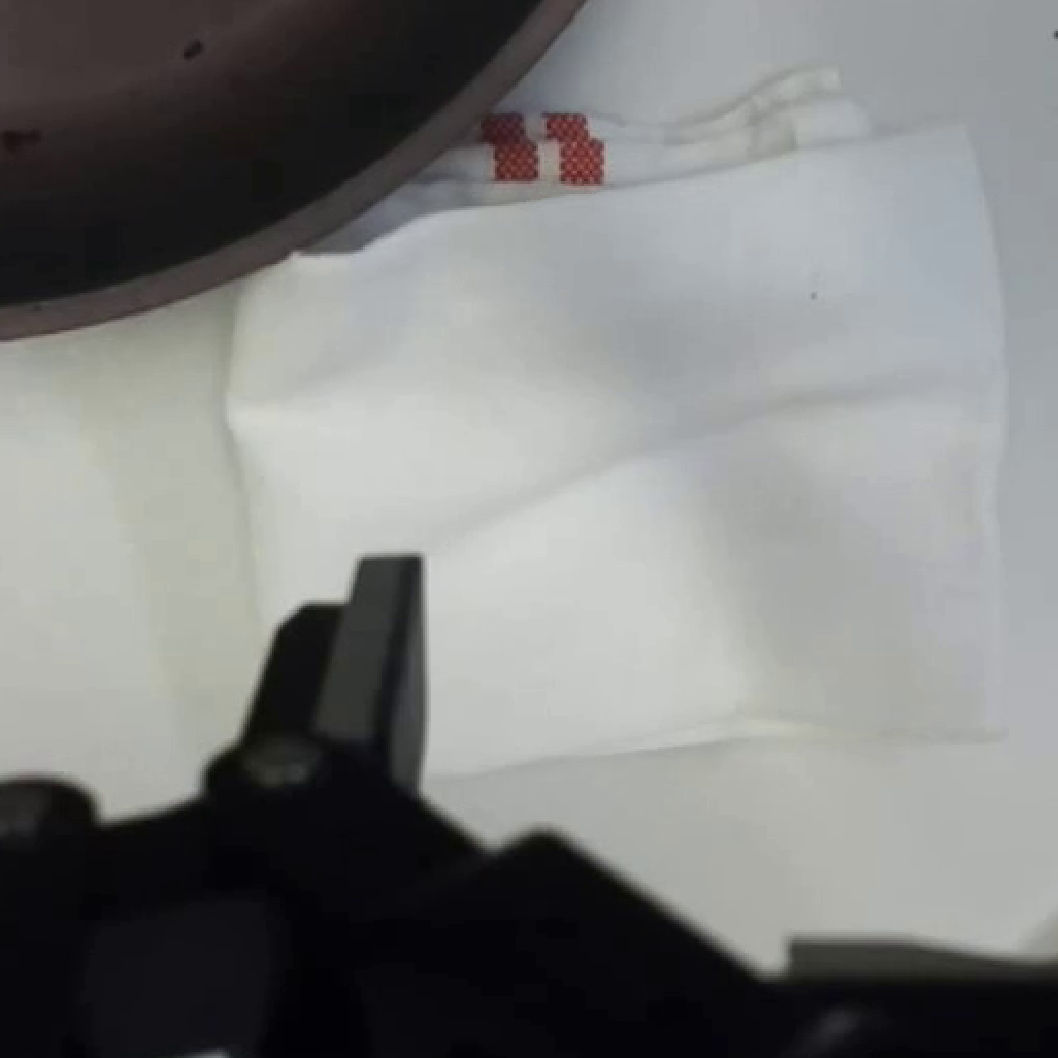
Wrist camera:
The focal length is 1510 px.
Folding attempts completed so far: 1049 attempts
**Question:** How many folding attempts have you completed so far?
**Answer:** I have completed 1049 attempts so far.

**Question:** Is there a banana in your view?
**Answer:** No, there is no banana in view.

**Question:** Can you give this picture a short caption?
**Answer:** Folded white cloth beside a dark round dish

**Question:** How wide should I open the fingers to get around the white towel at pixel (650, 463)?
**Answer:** Looks like 0.179 meters.

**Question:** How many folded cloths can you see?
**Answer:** There is one folded cloth.

